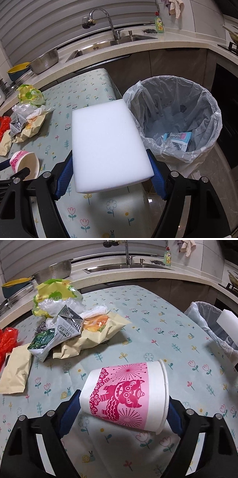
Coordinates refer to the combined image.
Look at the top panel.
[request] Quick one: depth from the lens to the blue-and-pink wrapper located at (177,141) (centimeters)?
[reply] 35.0 centimeters
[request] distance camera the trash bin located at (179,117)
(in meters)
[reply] 0.379 meters
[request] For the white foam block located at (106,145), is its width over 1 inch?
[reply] yes
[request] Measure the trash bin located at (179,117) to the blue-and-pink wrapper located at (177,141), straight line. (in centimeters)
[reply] 9.5 centimeters
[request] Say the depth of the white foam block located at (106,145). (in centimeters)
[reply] 10.4 centimeters
